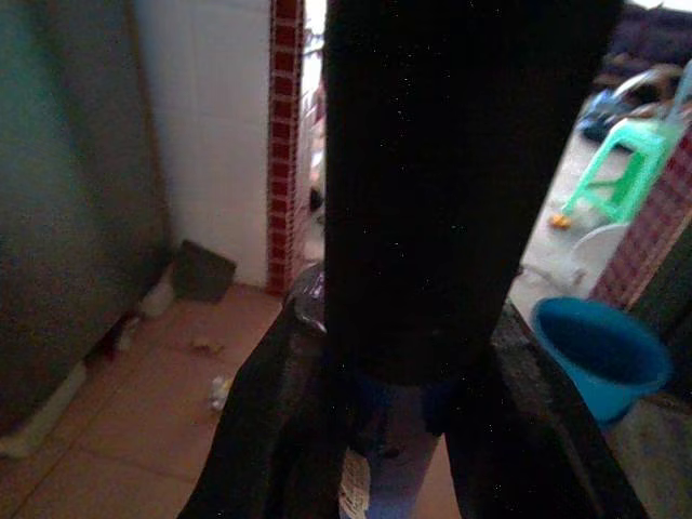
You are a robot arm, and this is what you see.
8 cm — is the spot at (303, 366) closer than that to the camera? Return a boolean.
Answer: true
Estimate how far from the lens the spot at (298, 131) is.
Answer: 99.4 cm
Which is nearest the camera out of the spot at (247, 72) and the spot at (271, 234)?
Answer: the spot at (247, 72)
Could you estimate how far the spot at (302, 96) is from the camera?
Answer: 96.3 cm
